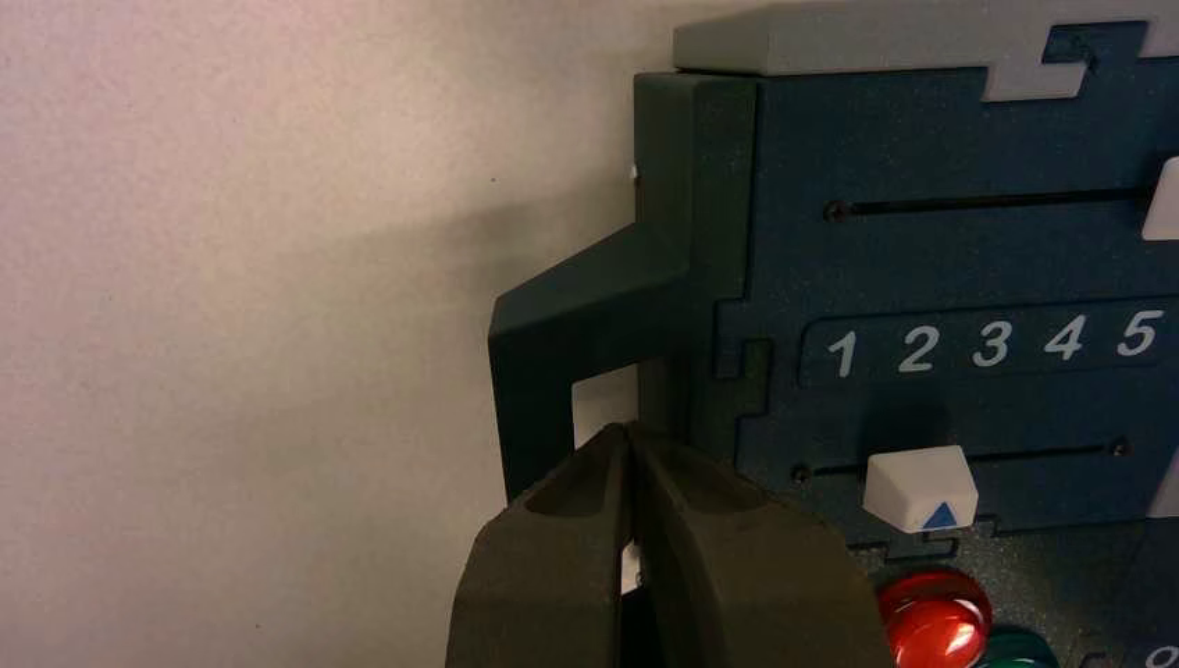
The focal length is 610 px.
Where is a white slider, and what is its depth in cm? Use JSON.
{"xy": [921, 487], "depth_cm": 11.3}
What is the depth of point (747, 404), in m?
0.117
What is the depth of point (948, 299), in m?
0.108
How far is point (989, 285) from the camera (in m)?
0.107
